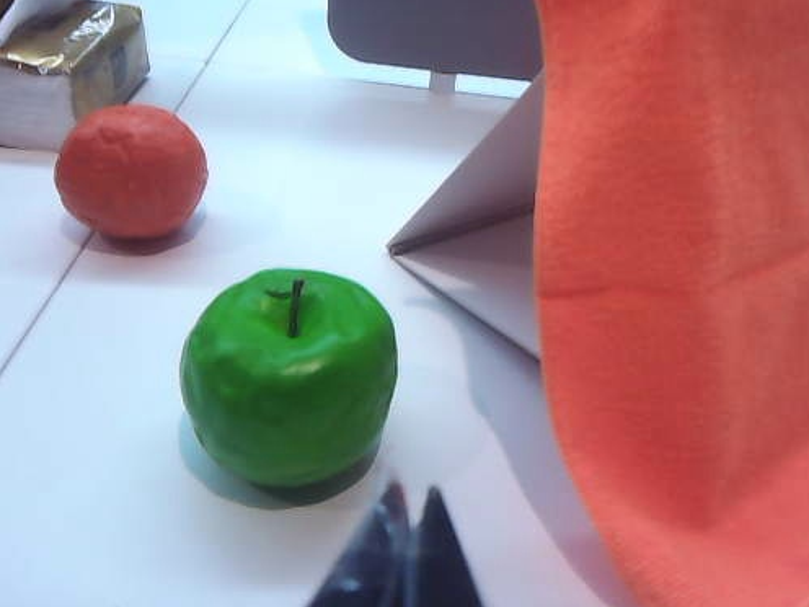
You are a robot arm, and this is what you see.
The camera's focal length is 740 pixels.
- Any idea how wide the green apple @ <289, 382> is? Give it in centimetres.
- Around 7.8 centimetres.
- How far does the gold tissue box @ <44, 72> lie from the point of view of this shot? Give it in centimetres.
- Around 45.0 centimetres.
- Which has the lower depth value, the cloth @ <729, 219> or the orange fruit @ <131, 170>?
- The cloth.
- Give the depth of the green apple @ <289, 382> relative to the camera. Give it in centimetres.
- Around 25.4 centimetres.
